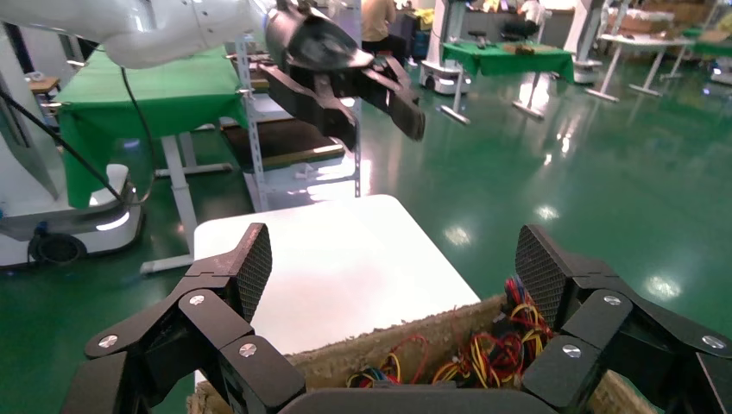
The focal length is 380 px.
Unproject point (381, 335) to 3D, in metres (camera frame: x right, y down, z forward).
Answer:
(0.014, 0.130, 0.396)

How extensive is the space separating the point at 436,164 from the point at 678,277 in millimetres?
1569

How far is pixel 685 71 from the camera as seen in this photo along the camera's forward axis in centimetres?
527.5

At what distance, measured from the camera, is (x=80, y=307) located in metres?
1.58

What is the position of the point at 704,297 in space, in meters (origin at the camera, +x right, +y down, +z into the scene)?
(1.604, 0.410, 1.781)

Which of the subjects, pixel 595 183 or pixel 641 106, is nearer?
pixel 595 183

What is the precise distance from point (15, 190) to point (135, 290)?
64.7 centimetres

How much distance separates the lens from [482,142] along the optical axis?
314.3cm

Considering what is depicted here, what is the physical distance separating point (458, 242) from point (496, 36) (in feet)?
12.87

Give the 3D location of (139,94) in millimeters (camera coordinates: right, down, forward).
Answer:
(-784, -400, 1276)

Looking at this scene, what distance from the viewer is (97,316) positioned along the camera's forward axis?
1539 mm

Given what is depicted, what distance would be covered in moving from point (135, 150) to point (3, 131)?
4.495ft

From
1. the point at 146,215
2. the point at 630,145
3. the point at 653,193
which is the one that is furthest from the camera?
the point at 630,145

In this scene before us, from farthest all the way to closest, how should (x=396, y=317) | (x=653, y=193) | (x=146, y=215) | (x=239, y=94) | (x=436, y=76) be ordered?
(x=436, y=76) > (x=653, y=193) > (x=146, y=215) > (x=239, y=94) > (x=396, y=317)

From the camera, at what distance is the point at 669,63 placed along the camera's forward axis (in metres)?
5.49

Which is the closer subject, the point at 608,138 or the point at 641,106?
the point at 608,138

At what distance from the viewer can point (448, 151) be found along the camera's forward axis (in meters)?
3.00

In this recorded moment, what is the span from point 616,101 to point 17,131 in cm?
501.7

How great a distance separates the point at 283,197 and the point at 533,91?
3429 millimetres

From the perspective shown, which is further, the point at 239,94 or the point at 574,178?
the point at 574,178

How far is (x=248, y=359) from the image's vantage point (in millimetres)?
78

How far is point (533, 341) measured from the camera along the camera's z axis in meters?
0.41

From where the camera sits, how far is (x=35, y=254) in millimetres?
1664
